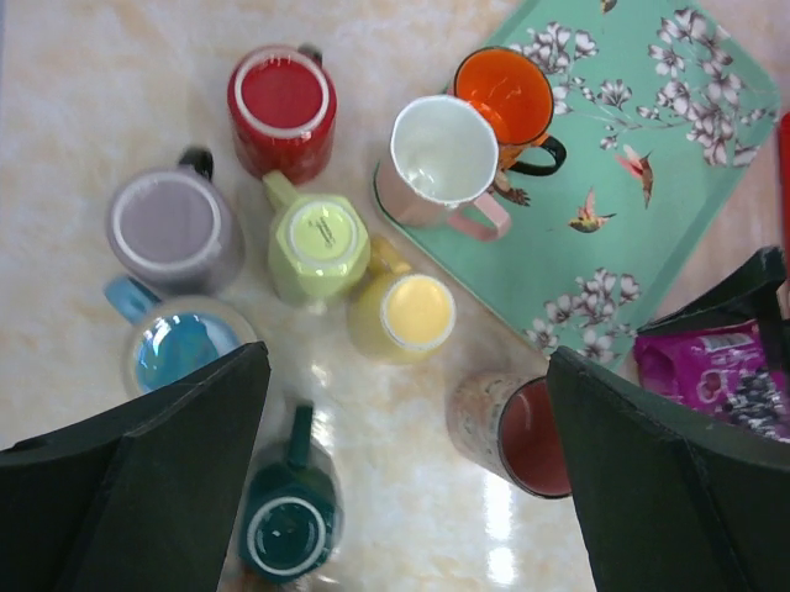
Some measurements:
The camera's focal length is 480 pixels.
Q: The mug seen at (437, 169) won't move. To reach it, does the purple pouch go up or down in the image?
A: Up.
Q: As the image shows it, is the purple pouch left or right of the mug?
A: Right.
Q: Which side of the black handle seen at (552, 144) are the gripper jaws on in the image, right or left?
A: Left.
Q: For reaching the black handle, does the purple pouch go up or down in the picture?
A: Up.
